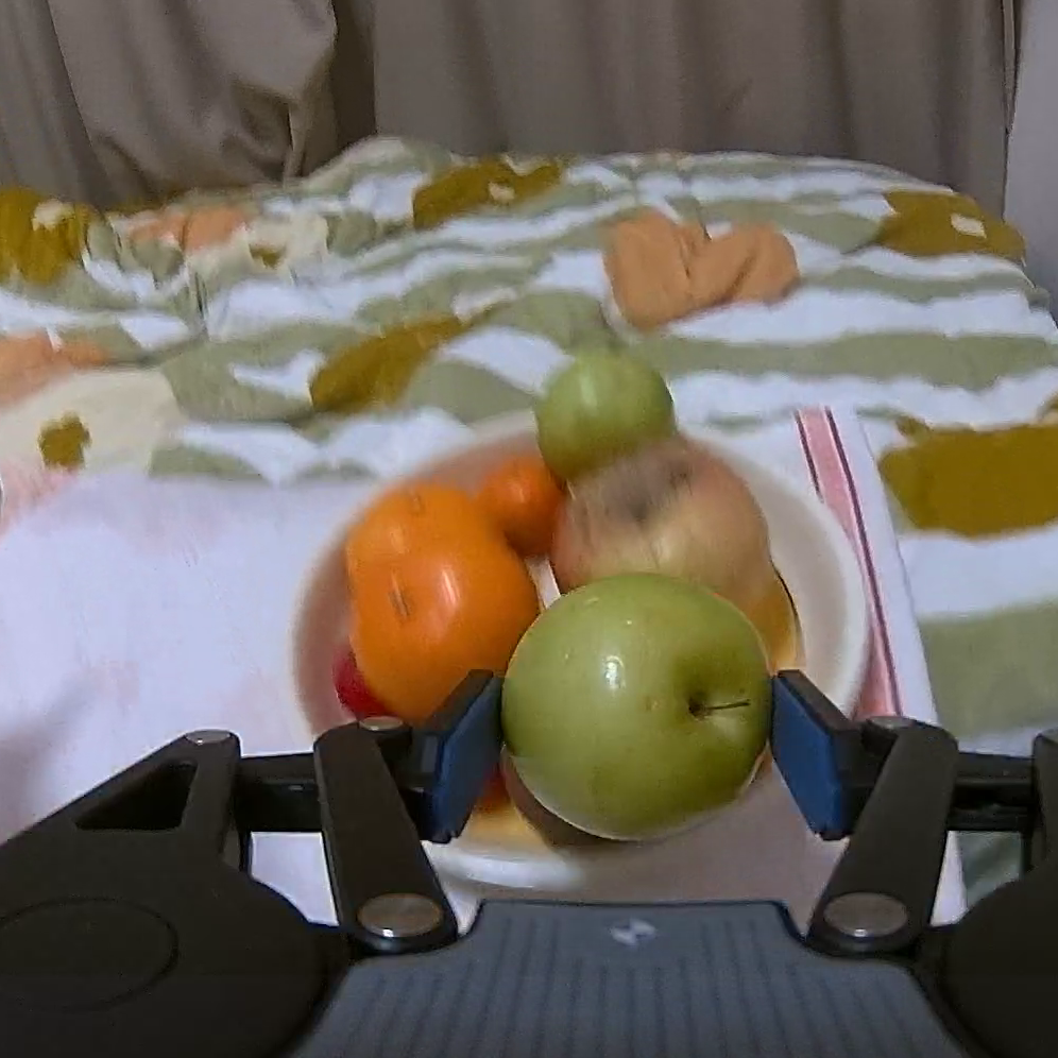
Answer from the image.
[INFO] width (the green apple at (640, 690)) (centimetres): 4
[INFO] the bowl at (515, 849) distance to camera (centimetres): 21
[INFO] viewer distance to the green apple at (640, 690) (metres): 0.12
